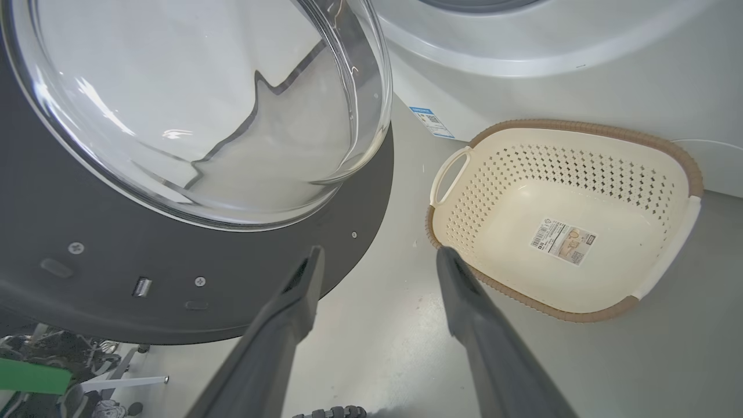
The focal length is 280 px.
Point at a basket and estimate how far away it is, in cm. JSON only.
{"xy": [563, 213], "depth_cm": 46.5}
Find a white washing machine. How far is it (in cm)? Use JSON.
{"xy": [628, 62], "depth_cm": 25.0}
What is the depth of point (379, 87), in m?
0.257
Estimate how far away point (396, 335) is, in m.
0.593
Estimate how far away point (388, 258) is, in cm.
68.9
